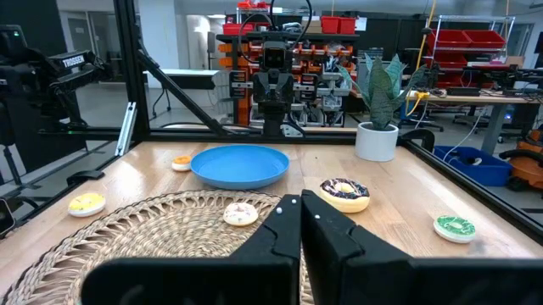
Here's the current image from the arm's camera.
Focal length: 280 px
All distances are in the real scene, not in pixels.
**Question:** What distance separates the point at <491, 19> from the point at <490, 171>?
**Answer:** ~8.6 ft.

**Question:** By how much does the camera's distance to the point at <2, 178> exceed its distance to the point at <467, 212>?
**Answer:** ~5.9 ft.

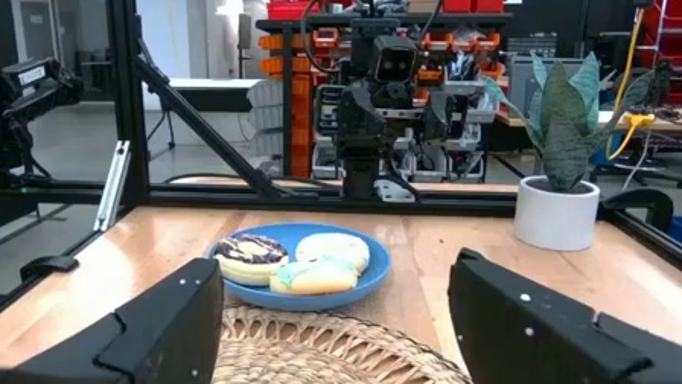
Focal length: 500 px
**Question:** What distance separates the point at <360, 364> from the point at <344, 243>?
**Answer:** ~0.6 ft.

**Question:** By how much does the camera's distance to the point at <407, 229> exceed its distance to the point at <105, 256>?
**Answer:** ~0.4 ft.

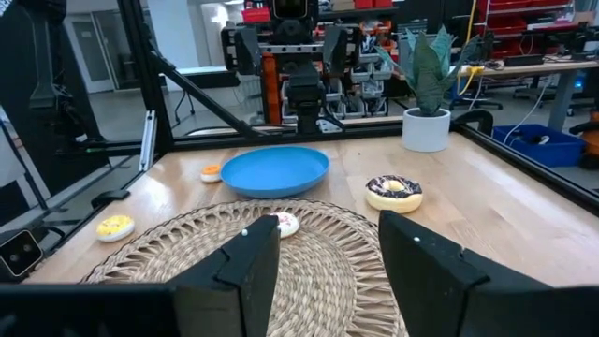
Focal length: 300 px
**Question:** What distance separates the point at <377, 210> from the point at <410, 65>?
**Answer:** ~1.0 ft.

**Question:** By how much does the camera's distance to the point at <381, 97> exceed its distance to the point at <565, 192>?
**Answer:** ~6.1 ft.

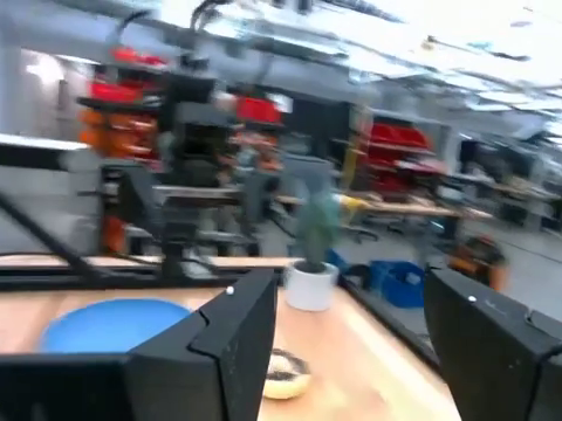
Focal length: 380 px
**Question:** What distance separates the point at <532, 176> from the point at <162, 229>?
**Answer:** ~17.1 ft.

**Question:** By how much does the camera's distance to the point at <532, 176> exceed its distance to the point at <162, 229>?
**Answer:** ~13.4 ft.

